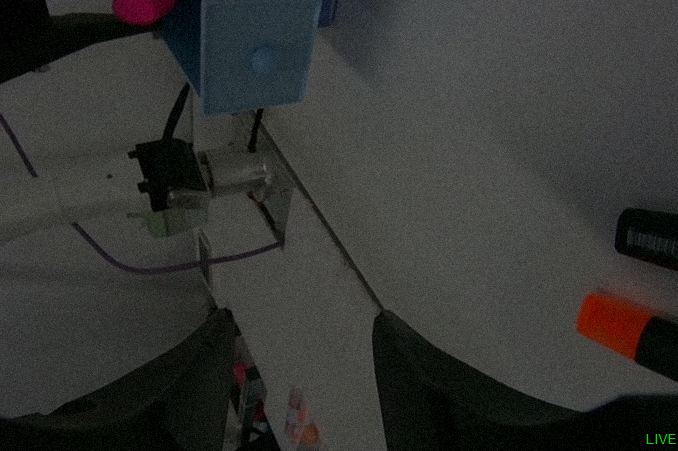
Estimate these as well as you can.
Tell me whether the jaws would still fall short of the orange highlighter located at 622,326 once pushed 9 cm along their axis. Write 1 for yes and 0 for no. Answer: 0
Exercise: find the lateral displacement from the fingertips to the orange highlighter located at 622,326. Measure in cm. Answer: right: 16.0
